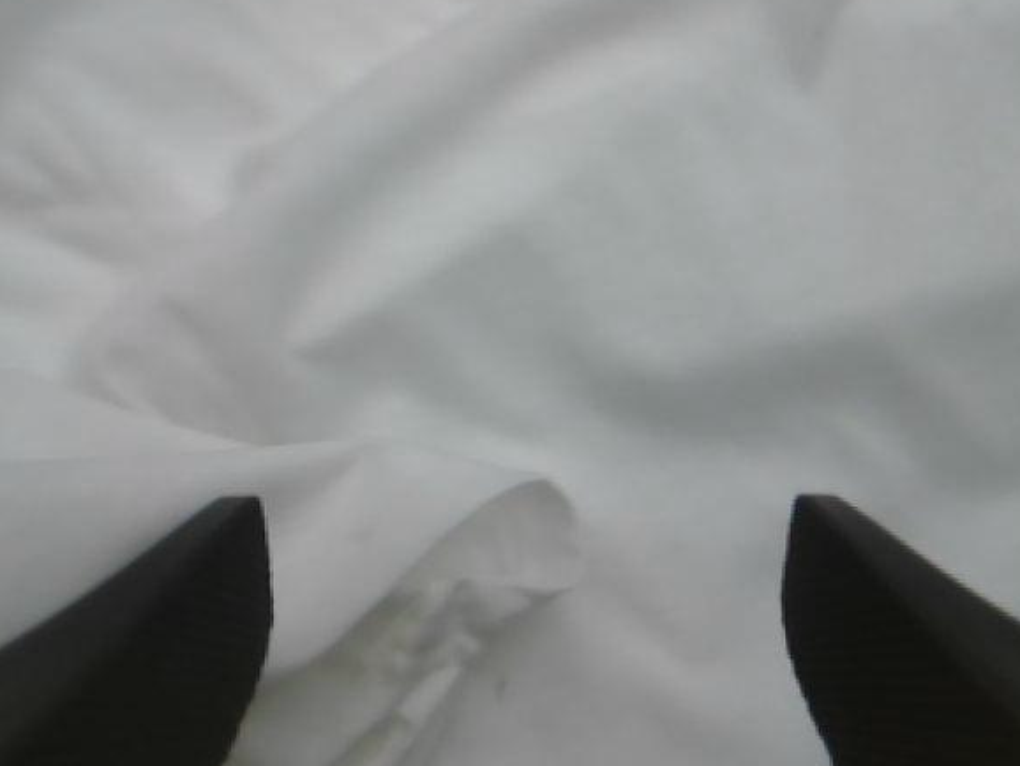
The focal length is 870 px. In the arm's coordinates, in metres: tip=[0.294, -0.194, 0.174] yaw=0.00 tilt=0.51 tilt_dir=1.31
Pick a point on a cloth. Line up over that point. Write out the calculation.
Cloth: at (394, 242)
Where the gripper would land: (481, 509)
Error right in the picture ≈ -0.020 m
Error up in the picture ≈ 0.065 m
Picture right, in the arm's axes = (cos(yaw), sin(yaw)) = (cos(0.00), sin(0.00)) = (1.000, 0.000)
Picture up, in the arm's axes = (-sin(yaw), cos(yaw)) = (0.000, 1.000)
Move = error right × picture right + error up × picture up = -0.020 × (1.000, 0.000) + 0.065 × (0.000, 1.000) = (-0.020, 0.065) m
Target = tip + move = (0.294, -0.194) + (-0.020, 0.065) = (0.274, -0.129) m
Distance to move = √((-0.020)² + 0.065²) = 0.068 m
Lined up before moving (within 0.02 m)? 0.068 ≥ 0.02, so no
